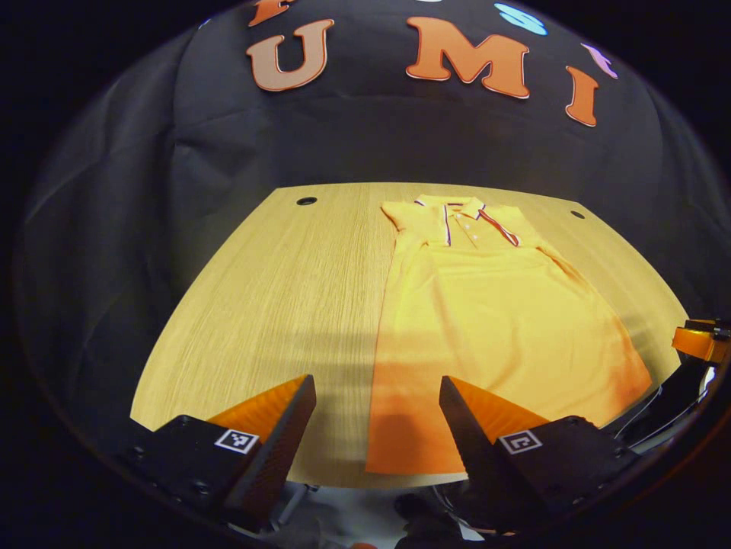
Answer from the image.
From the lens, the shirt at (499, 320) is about 0.27 metres away.
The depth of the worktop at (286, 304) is 0.32 metres.
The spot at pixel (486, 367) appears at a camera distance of 0.22 metres.
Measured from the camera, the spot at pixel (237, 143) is 0.54 metres away.
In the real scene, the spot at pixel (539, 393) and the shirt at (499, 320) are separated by 0.12 metres, point to point.
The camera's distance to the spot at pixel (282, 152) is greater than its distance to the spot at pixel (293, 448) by 0.52 metres.
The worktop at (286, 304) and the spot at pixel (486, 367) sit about 0.27 metres from each other.
